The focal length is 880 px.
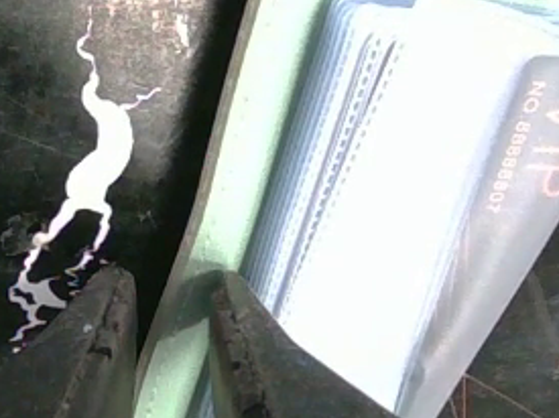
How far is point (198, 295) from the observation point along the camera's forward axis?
0.499 ft

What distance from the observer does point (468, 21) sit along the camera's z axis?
13.8 cm

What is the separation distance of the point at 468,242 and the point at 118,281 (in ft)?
0.21

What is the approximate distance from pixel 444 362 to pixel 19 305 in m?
0.08

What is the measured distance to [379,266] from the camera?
6.09 inches

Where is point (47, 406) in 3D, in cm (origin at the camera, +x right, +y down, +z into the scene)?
(-2.3, 1.9, 8.4)

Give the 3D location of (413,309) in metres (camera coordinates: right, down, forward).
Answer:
(0.024, 0.018, 0.163)

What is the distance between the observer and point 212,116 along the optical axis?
14.0 cm

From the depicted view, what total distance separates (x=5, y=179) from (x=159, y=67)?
2.9 centimetres

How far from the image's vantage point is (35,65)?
123 millimetres

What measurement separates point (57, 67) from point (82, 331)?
4.0cm

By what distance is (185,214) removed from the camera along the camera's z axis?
0.484 feet

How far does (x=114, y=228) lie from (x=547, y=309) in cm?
8.6

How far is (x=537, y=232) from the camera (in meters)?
0.16

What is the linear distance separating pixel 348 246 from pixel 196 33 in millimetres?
45

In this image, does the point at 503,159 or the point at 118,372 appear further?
the point at 503,159

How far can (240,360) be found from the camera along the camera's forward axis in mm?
102

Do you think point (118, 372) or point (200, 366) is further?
point (200, 366)

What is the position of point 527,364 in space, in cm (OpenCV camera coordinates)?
(4.9, 3.1, 18.2)

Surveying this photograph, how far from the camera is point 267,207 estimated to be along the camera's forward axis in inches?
5.83

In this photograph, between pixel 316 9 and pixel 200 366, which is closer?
pixel 316 9
